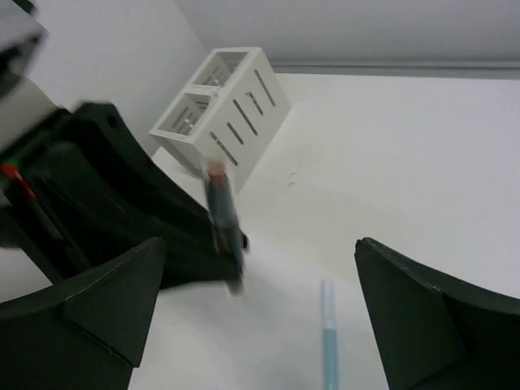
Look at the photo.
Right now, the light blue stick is 24.6 cm from the gripper tips.
